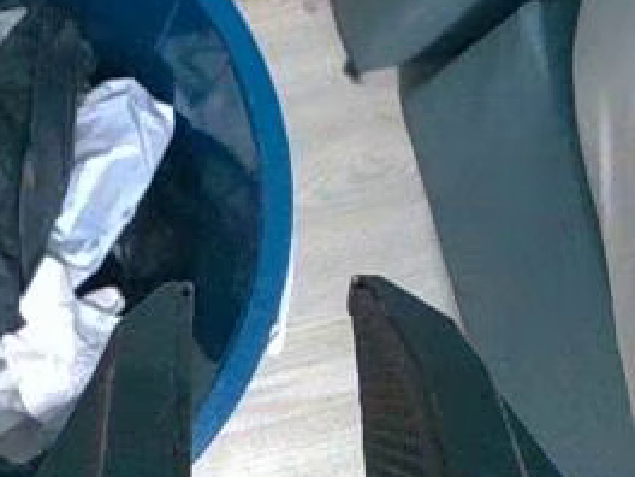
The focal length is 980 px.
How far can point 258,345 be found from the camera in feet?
1.316

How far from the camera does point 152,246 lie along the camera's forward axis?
1.701ft

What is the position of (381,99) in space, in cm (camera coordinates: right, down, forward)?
(4.5, -10.4, 73.9)

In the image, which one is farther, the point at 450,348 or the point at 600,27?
the point at 600,27

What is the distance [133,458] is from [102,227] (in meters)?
0.418

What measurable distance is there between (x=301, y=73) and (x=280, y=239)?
337 millimetres

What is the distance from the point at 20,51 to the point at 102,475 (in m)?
0.439

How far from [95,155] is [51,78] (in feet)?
0.147

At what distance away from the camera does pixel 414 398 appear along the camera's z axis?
8.6 centimetres

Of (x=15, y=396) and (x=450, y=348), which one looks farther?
(x=15, y=396)

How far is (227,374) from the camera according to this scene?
39.7cm

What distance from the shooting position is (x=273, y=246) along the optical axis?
407 mm

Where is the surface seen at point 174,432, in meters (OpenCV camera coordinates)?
(-0.012, 0.015, 0.077)

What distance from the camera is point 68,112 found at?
477 millimetres

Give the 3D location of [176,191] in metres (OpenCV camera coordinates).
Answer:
(-0.077, -0.025, 0.519)

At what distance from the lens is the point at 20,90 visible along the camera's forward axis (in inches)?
18.46

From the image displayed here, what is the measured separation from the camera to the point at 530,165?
1.869 feet

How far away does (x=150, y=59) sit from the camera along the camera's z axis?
485mm

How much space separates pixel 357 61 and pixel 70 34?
0.282 meters

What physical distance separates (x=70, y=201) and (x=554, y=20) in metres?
0.275
